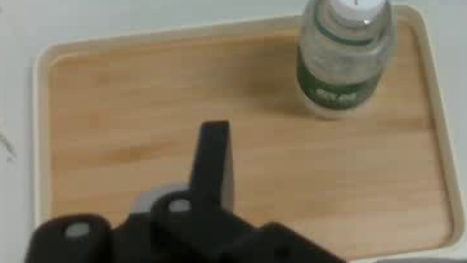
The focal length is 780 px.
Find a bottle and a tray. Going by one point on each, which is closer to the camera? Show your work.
Bottle: pixel (346, 53), depth ≈ 46.1 cm
Tray: pixel (144, 124), depth ≈ 57.8 cm
Comparison: 46.1 < 57.8
Closer: bottle
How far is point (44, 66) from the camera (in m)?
0.584
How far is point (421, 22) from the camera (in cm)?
59.6
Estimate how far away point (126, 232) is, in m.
0.137
